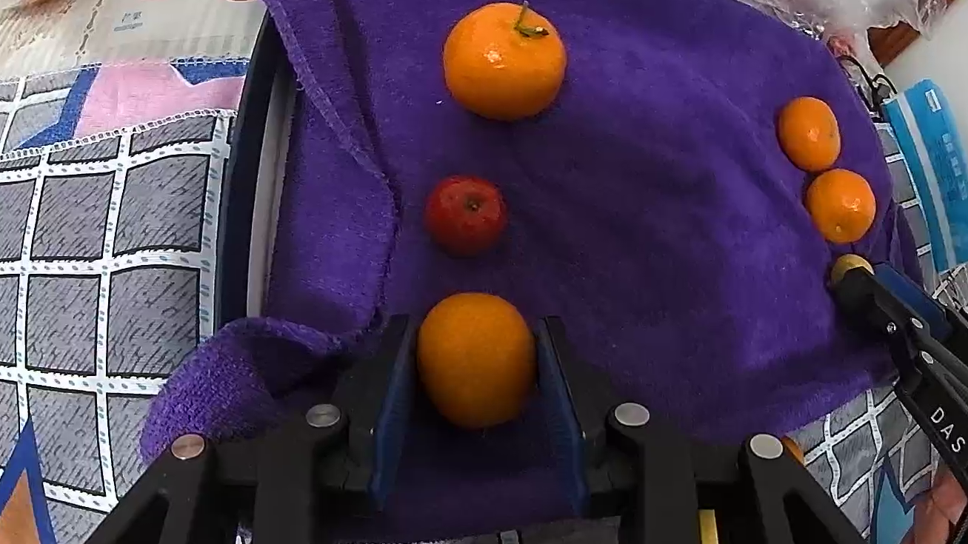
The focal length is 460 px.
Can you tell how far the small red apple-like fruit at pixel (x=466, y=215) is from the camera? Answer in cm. That's 13.0 centimeters.
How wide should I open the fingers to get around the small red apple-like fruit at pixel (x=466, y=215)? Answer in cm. Something like 2.4 centimeters.
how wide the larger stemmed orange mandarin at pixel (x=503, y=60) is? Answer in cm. roughly 4.3 centimeters
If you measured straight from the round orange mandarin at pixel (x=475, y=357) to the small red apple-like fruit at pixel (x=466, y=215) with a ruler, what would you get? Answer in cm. It comes to 4.3 centimeters.
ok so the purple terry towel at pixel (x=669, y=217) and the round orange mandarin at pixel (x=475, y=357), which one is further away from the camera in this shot The more distant is the purple terry towel.
